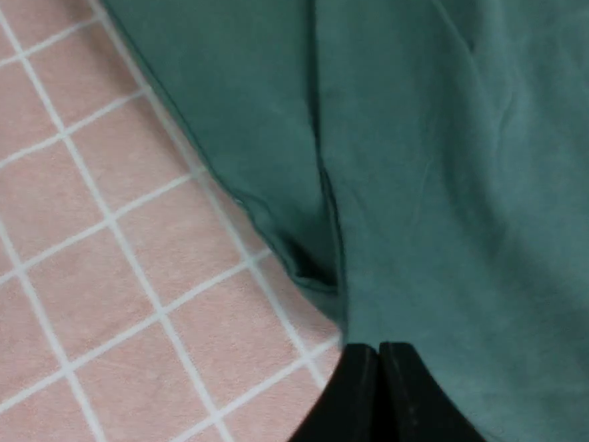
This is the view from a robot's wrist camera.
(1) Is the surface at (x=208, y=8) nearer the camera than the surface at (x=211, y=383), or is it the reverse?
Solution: the surface at (x=211, y=383)
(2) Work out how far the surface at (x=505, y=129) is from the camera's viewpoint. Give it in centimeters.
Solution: 26.7 centimetres
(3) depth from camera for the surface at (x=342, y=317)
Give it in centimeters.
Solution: 23.6 centimetres
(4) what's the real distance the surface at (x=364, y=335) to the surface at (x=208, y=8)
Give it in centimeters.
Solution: 16.5 centimetres
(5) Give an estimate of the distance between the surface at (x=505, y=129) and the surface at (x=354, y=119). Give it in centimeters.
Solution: 6.9 centimetres
